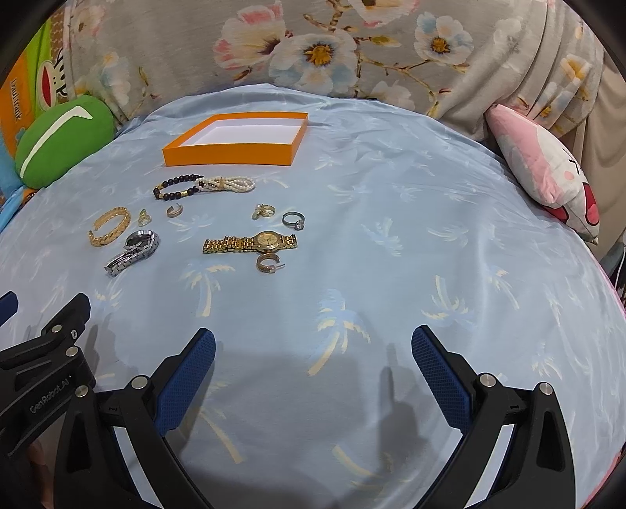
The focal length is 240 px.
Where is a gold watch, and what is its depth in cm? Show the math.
Position in the image: (266, 241)
Edge pixels: (203, 247), (296, 239)
Size in pixels = √((296 − 203)² + (247 − 239)²) = 93 px
Actual size ≈ 7.8 cm
Distance = focal length × actual size ÷ size in pixels = 240 × 7.8 ÷ 93 = 20.1 cm
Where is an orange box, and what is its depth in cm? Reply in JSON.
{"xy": [259, 136], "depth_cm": 39.4}
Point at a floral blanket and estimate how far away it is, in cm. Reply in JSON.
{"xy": [357, 59], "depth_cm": 43.4}
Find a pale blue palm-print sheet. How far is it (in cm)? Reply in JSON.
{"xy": [316, 408], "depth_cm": 11.2}
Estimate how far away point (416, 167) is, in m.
0.359
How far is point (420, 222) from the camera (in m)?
0.239
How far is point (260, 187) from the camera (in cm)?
26.5
